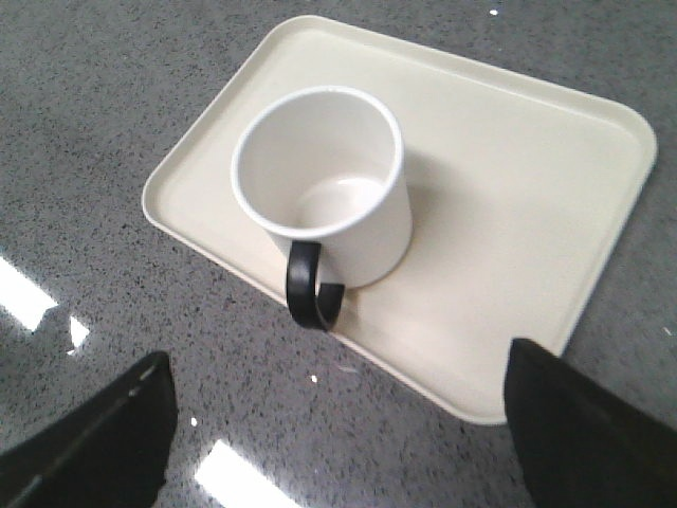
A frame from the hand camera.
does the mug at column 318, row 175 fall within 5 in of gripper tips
no

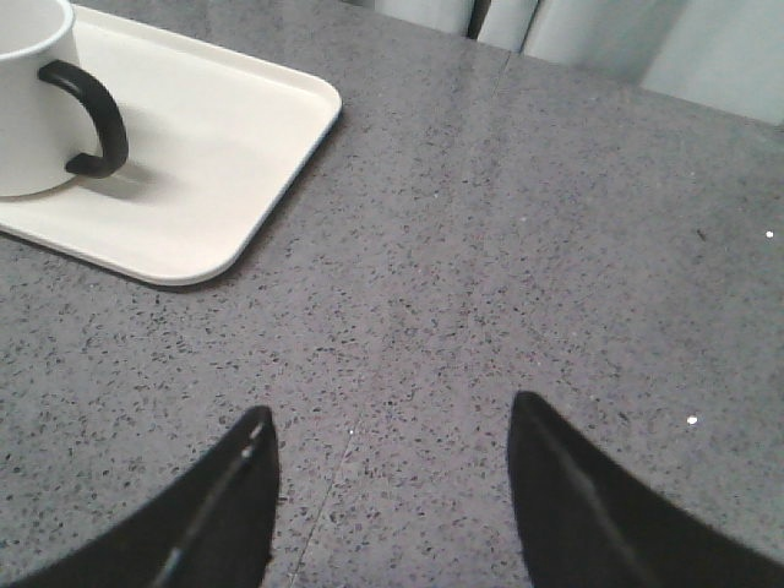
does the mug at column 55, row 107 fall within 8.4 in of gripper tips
no

